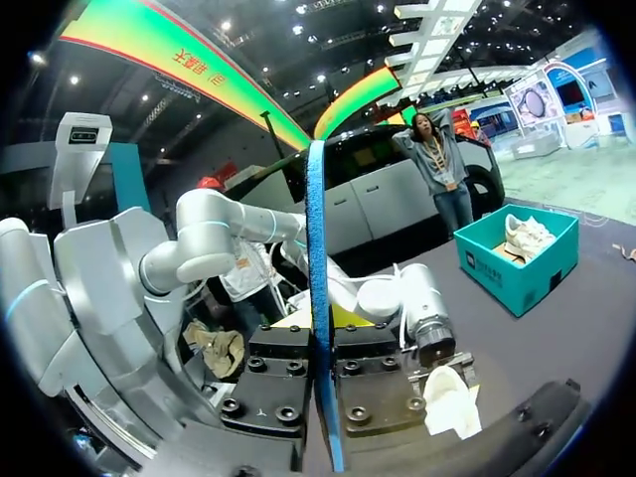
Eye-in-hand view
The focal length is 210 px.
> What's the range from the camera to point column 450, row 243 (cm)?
Approx. 86.8 centimetres
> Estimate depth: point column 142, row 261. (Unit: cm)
Approx. 41.0 centimetres
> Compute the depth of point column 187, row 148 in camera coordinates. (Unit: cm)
Approx. 528.7 centimetres
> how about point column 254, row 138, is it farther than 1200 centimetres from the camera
No
